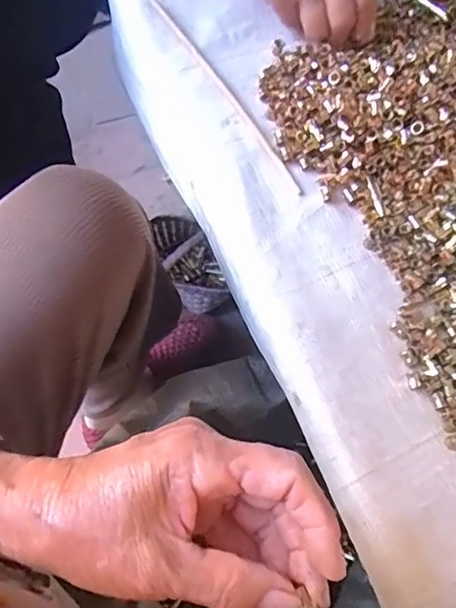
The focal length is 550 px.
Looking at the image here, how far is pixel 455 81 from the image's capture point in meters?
0.434

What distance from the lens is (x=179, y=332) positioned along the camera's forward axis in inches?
29.47

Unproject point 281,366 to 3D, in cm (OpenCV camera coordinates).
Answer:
(3.7, 4.3, 38.3)

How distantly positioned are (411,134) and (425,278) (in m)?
0.111

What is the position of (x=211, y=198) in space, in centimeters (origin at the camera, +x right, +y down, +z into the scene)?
(-1.3, -8.0, 42.4)

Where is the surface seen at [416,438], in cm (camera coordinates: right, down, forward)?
(12.2, 8.7, 35.9)

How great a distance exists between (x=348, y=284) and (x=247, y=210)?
91mm

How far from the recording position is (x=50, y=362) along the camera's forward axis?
34.5cm

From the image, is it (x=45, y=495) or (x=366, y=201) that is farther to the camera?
(x=366, y=201)

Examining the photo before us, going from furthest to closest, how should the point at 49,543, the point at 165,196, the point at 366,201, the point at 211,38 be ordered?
the point at 165,196, the point at 211,38, the point at 366,201, the point at 49,543

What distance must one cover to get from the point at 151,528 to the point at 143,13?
43.3 centimetres

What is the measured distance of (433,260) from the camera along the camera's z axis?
1.329ft

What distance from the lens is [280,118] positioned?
44.5cm

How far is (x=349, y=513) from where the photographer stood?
34.8 centimetres

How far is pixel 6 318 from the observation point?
1.137 ft

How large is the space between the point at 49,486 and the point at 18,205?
0.651 feet

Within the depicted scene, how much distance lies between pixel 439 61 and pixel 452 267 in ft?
0.560

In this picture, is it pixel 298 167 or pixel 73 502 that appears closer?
pixel 73 502

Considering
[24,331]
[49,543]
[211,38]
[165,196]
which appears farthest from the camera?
[165,196]

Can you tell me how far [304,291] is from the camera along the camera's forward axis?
39.3 cm

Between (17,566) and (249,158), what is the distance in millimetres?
325

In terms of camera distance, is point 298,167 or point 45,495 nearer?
point 45,495

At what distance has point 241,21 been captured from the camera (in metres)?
0.491
